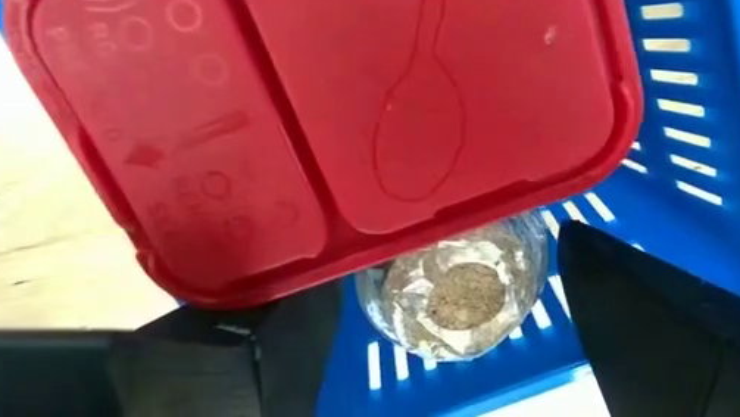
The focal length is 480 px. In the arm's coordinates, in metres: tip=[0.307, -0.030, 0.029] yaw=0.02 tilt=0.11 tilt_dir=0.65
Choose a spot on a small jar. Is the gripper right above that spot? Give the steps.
Small jar: at (455, 292)
Going straight down, the gripper lands at: (451, 239)
Gap right in the image ≈ -0.003 m
Gap up in the image ≈ 0.001 m
Image right, in the arm's axes = (cos(yaw), sin(yaw)) = (cos(0.02), sin(0.02)) = (1.000, 0.020)
Image up, in the arm's axes = (-sin(yaw), cos(yaw)) = (-0.020, 1.000)
Move = gap right × image right + gap up × image up = -0.003 × (1.000, 0.020) + 0.001 × (-0.020, 1.000) = (-0.003, 0.001) m
Goal = tip + move = (0.307, -0.030) + (-0.003, 0.001) = (0.304, -0.029) m
Length of the move = √((-0.003)² + 0.001²) = 0.003 m
Lined up (within 0.02 m)? 0.003 < 0.02, so yes
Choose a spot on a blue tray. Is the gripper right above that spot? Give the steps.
Blue tray: at (712, 167)
Going straight down, the gripper lands at: (451, 239)
Gap right in the image ≈ 0.051 m
Gap up in the image ≈ 0.019 m
Image right, in the arm's axes = (cos(yaw), sin(yaw)) = (cos(0.02), sin(0.02)) = (1.000, 0.020)
Image up, in the arm's axes = (-sin(yaw), cos(yaw)) = (-0.020, 1.000)
Move = gap right × image right + gap up × image up = 0.051 × (1.000, 0.020) + 0.019 × (-0.020, 1.000) = (0.051, 0.020) m
Goal = tip + move = (0.307, -0.030) + (0.051, 0.020) = (0.358, -0.010) m
Length of the move = √(0.051² + 0.020²) = 0.055 m
Lined up (within 0.02 m)? 0.055 ≥ 0.02, so no
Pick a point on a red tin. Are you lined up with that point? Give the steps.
Red tin: at (331, 80)
Going straight down, the gripper lands at: (451, 239)
Gap right in the image ≈ -0.022 m
Gap up in the image ≈ 0.042 m
Image right, in the arm's axes = (cos(yaw), sin(yaw)) = (cos(0.02), sin(0.02)) = (1.000, 0.020)
Image up, in the arm's axes = (-sin(yaw), cos(yaw)) = (-0.020, 1.000)
Move = gap right × image right + gap up × image up = -0.022 × (1.000, 0.020) + 0.042 × (-0.020, 1.000) = (-0.023, 0.042) m
Goal = tip + move = (0.307, -0.030) + (-0.023, 0.042) = (0.284, 0.012) m
Length of the move = √((-0.023)² + 0.042²) = 0.048 m
Lined up (within 0.02 m)? 0.048 ≥ 0.02, so no
